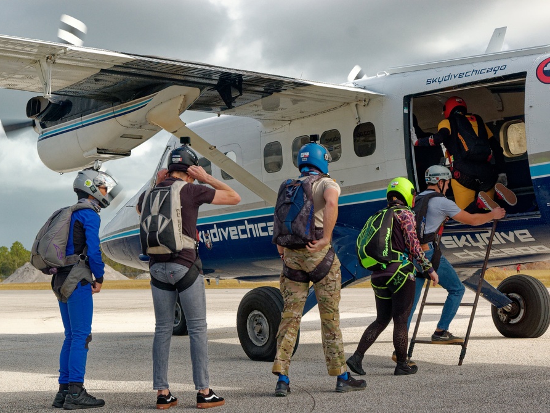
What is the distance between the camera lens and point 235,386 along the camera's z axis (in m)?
6.66

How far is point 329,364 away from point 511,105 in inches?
205

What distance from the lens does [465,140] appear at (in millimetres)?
8131

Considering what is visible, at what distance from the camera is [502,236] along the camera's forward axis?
8.14m

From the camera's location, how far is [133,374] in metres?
7.61

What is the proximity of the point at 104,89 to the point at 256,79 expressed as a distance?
2.07m

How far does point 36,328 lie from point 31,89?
8.05 m

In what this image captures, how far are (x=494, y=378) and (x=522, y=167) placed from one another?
141 inches

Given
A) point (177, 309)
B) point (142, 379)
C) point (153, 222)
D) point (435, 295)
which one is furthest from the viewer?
point (435, 295)

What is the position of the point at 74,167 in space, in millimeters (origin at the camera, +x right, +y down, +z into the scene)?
(-2984, -574, 9802)

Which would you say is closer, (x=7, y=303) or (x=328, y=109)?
(x=328, y=109)

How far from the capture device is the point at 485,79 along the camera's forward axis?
7902mm

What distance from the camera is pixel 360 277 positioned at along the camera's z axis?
334 inches

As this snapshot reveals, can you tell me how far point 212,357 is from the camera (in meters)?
9.15

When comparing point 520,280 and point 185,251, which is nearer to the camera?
point 185,251

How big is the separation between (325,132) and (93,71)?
3.40 metres

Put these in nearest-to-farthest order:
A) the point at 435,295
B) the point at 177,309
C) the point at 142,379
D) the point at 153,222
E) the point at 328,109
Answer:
the point at 153,222, the point at 142,379, the point at 328,109, the point at 177,309, the point at 435,295

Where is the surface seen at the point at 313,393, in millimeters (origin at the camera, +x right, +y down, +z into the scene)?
(357, 1720, 6070)

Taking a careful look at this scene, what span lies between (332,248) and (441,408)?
65.8 inches

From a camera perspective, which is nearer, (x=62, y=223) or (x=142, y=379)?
(x=62, y=223)

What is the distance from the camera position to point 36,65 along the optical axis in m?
7.29

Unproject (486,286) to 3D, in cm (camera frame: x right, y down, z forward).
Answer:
(305, 115, 956)

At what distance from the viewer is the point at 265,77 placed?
27.6 ft
